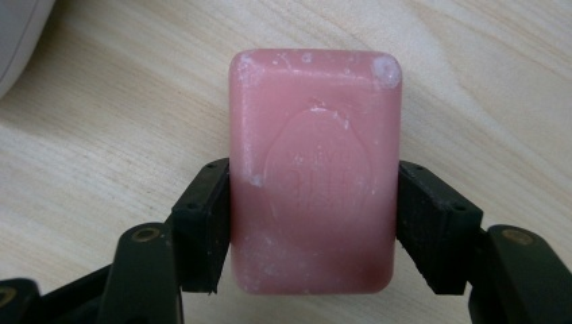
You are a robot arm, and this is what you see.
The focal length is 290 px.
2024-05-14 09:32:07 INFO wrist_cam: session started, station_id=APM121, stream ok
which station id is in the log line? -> The station id is APM121.
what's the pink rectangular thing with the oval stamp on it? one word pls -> Soap
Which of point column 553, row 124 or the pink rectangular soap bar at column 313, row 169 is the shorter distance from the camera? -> the pink rectangular soap bar at column 313, row 169
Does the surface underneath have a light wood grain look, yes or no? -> Yes, the surface has a light wood grain look.
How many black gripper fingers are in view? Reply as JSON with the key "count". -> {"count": 2}
